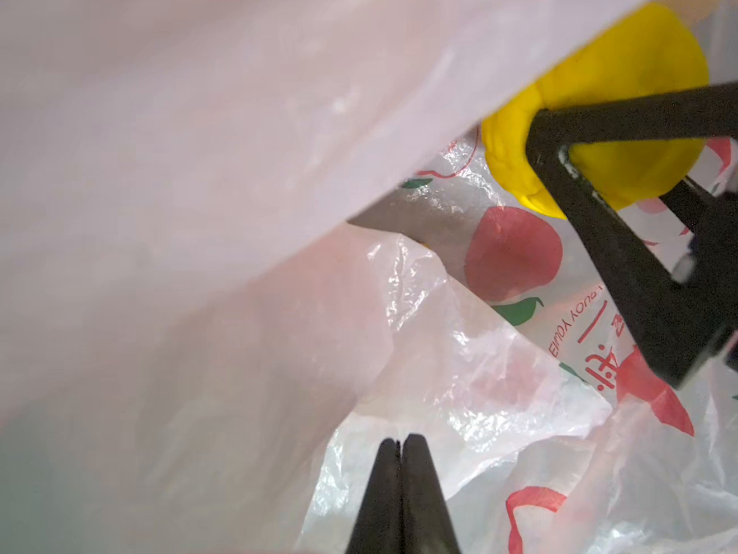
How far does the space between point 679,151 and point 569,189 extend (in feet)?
0.116

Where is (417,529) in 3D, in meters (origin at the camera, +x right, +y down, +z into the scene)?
(0.009, 0.041, 0.067)

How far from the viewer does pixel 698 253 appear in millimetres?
76

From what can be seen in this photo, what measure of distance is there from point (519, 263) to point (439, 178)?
0.066 metres

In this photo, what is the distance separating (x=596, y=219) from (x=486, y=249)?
0.329 ft

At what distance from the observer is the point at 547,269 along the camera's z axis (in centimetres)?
20.7

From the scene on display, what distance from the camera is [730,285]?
0.069 m

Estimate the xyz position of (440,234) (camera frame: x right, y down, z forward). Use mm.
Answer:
(39, -22, 196)

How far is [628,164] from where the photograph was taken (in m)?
0.110

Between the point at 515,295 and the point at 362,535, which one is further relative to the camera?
the point at 515,295

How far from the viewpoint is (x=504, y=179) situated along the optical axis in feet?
0.458

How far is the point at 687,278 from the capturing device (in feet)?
0.259

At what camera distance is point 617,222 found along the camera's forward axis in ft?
0.320

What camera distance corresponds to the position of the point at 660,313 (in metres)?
0.086

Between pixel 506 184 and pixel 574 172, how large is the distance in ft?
0.106
